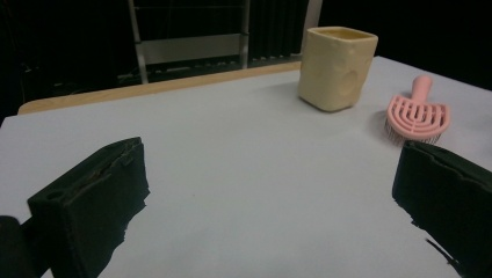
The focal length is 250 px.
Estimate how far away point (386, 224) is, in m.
0.23
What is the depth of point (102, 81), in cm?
154.7
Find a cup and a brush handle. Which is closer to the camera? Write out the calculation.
Cup: at (339, 51), depth ≈ 33.9 cm
Brush handle: at (422, 81), depth ≈ 44.3 cm
Compare the depths: 33.9 < 44.3
Answer: cup
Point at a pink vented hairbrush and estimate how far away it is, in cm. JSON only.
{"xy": [417, 118], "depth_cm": 33.2}
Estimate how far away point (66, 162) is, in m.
0.27
